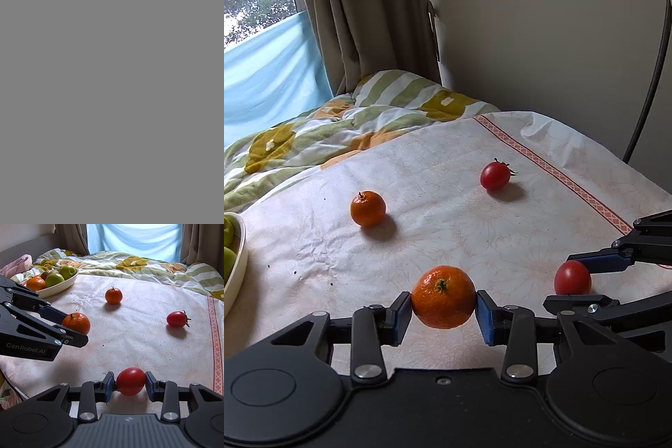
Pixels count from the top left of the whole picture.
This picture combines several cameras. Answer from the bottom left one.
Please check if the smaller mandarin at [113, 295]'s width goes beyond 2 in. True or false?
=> false
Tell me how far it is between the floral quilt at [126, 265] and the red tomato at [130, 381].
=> 41.4 in
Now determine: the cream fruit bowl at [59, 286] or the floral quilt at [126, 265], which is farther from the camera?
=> the floral quilt
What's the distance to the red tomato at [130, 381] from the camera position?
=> 5.0 in
